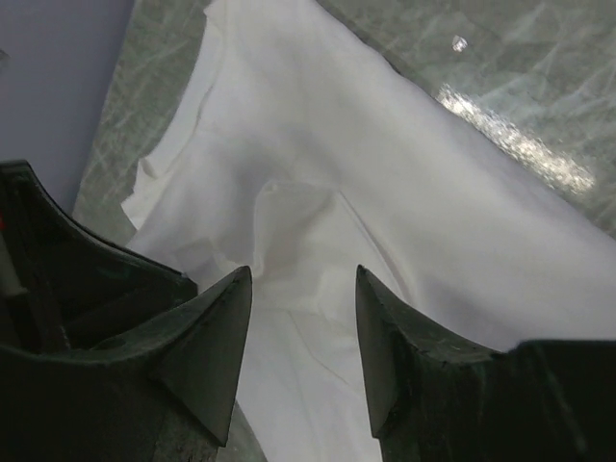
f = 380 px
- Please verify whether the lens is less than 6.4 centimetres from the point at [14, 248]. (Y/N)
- N.
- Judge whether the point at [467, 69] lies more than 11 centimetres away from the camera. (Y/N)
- Y.
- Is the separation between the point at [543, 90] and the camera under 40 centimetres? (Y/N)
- Y.
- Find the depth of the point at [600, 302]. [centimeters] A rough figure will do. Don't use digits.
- Fifteen centimetres.
